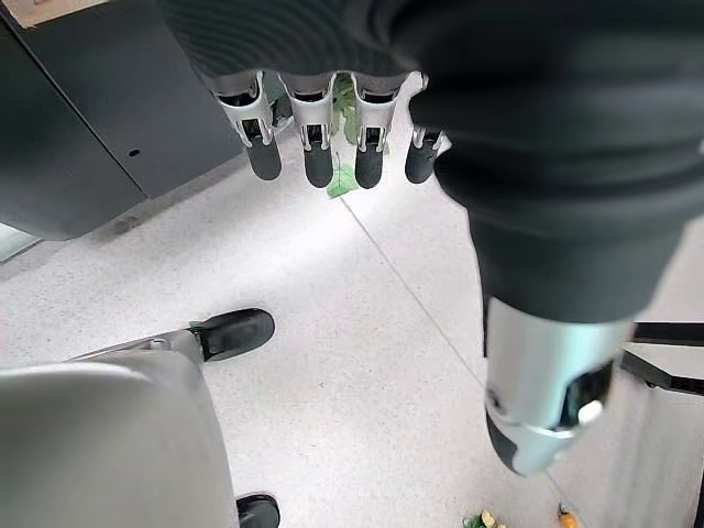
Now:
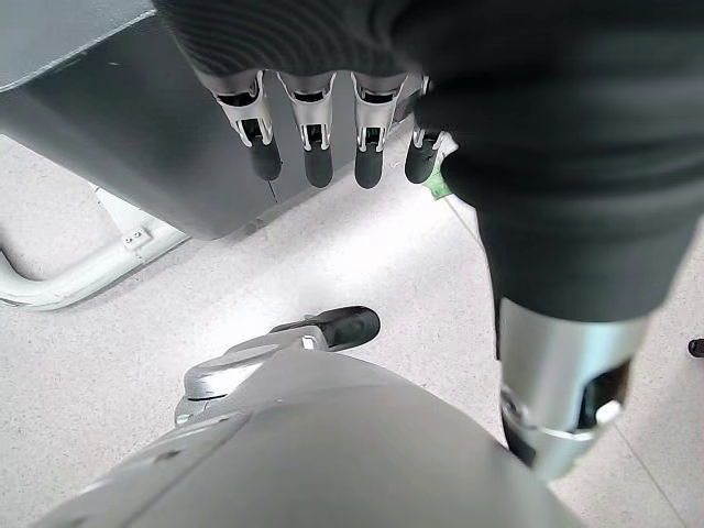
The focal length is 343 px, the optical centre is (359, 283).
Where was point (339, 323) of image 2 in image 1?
[228, 328]
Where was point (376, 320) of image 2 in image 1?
[271, 322]
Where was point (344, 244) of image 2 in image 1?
[234, 244]
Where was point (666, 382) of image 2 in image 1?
hidden
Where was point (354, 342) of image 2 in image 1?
[246, 347]
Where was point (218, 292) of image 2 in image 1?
[81, 300]
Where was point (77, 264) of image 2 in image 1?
out of view
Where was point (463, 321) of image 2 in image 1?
[360, 317]
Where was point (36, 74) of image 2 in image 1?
out of view
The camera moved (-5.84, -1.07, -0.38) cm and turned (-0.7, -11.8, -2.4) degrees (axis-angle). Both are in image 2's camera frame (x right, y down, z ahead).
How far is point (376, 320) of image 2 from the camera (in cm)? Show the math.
In image 1: (271, 322)
Lens distortion: small
Corrected for the turn = (271, 322) rotated by (0.7, 11.8, 2.4) degrees = (342, 314)
Shift in x = 342 − 376 = -34 px
Pixels from centre = 342 − 359 = -17 px
Depth = (focal length × move right − pixels from centre × move ahead) ÷ shift = (343 × (-5.84) − (-17) × (-0.38)) ÷ (-34) = (-2003.12 − 6.46) ÷ (-34) = -2009.58 ÷ (-34) = 59.1 cm
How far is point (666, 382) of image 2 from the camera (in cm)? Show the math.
In image 1: hidden, so can't triangulate
Depth by eye ≈ 61.3 cm
